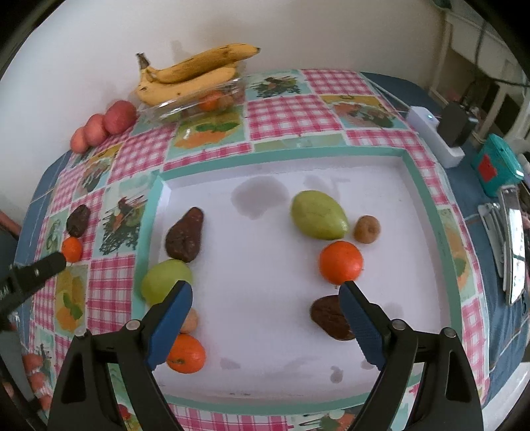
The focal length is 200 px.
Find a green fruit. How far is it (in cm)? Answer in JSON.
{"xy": [317, 214], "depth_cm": 15.5}
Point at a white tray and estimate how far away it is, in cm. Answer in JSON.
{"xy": [271, 361], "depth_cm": 14.3}
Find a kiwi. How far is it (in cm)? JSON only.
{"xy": [367, 231], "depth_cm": 15.7}
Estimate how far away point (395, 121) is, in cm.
23.5
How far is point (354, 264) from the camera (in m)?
0.140
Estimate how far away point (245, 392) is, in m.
0.132
